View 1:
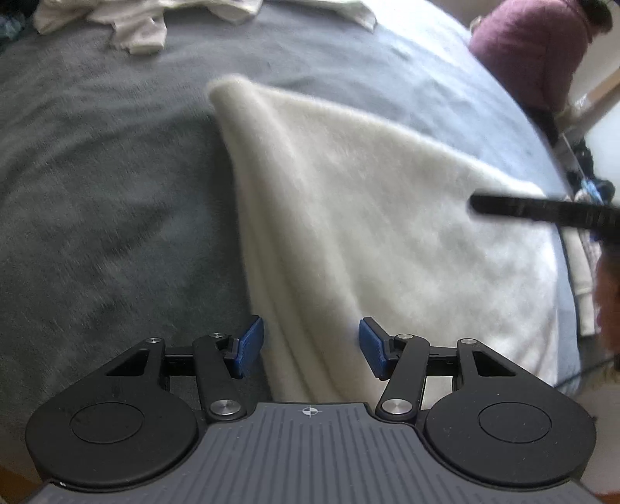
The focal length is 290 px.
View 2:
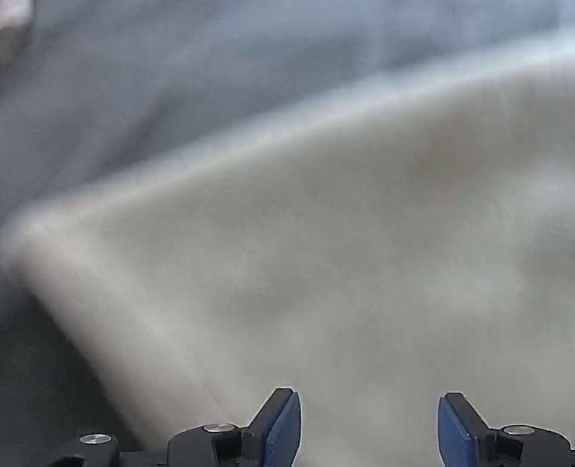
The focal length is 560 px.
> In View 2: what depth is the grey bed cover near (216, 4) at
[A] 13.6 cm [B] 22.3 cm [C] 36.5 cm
C
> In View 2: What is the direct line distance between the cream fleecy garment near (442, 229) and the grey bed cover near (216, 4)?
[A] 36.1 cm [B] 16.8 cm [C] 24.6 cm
C
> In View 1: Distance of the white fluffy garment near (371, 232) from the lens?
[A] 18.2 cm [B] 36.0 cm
A
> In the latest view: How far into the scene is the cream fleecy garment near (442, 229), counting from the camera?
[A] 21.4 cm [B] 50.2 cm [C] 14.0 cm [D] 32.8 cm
A
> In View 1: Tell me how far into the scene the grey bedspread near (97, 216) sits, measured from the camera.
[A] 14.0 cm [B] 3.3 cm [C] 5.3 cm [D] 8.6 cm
A
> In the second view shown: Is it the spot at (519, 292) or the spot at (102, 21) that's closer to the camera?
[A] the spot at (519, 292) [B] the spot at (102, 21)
A
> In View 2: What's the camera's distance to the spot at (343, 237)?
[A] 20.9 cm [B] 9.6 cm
A
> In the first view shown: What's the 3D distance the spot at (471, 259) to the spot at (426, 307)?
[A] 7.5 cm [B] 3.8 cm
A
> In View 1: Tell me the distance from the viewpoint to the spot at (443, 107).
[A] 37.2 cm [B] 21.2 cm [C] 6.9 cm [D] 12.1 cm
A
